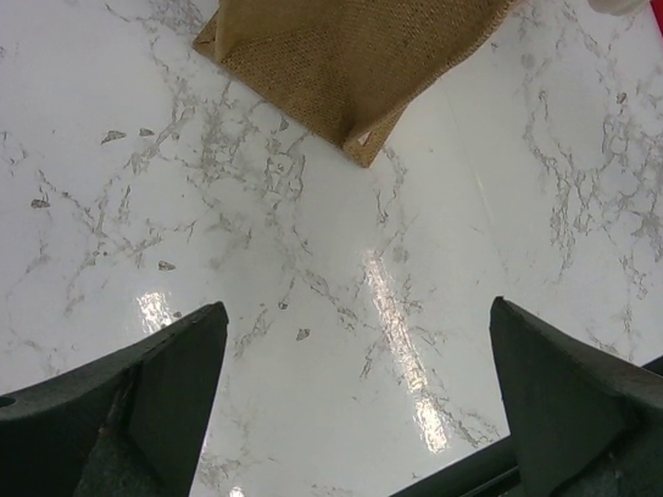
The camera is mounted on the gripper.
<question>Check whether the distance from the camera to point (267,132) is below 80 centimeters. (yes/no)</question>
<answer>Yes.</answer>
